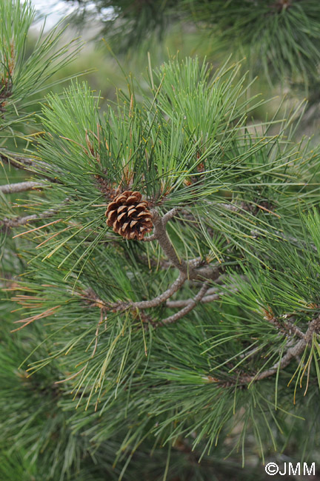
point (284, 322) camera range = 36 inches
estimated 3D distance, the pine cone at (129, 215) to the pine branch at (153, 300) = 7 inches
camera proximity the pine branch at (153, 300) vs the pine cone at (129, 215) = The pine cone
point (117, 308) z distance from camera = 39 inches
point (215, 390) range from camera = 40 inches
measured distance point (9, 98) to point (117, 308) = 12 inches
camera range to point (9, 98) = 38 inches
